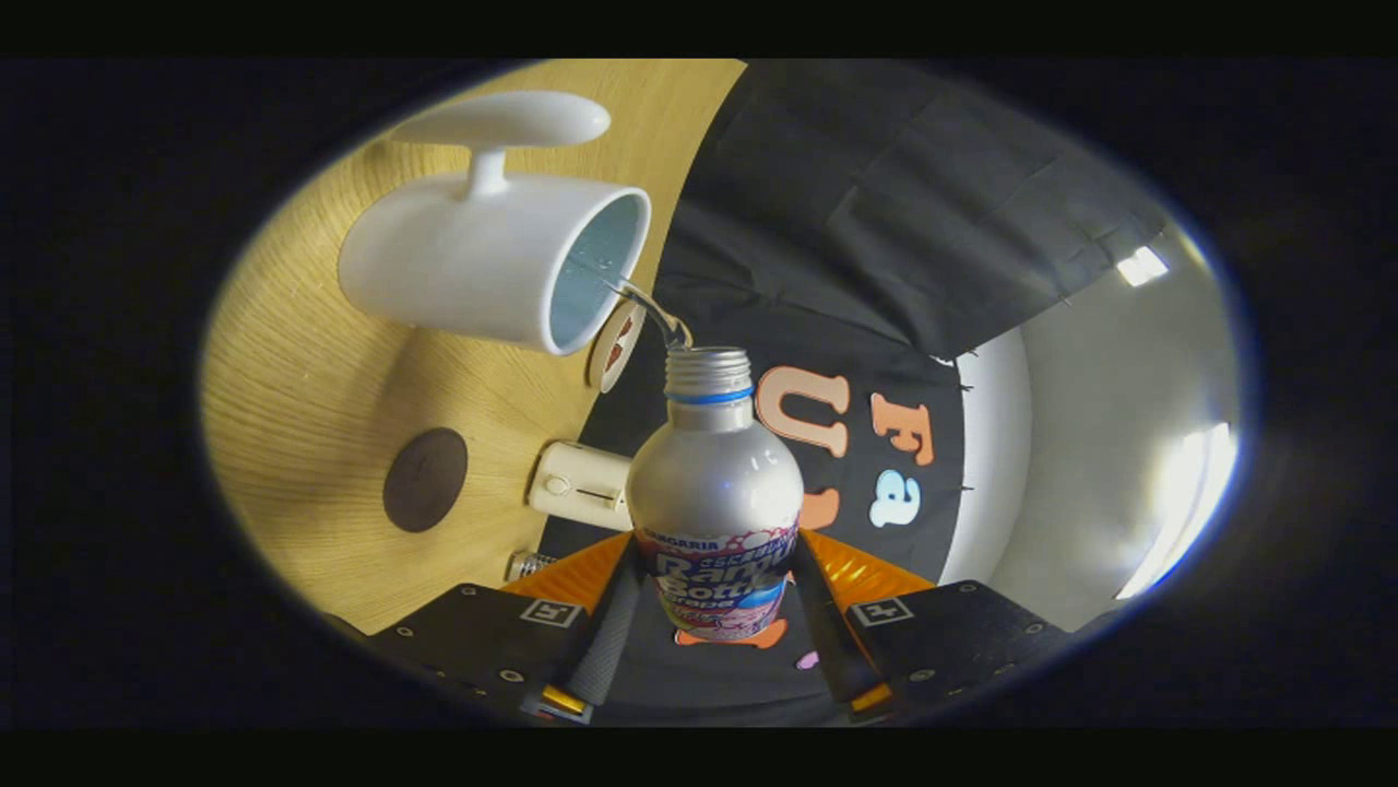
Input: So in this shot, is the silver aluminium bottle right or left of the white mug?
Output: right
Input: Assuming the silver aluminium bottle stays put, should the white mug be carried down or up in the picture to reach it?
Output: down
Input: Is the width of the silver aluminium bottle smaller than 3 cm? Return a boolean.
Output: false
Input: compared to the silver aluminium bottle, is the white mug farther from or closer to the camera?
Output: closer
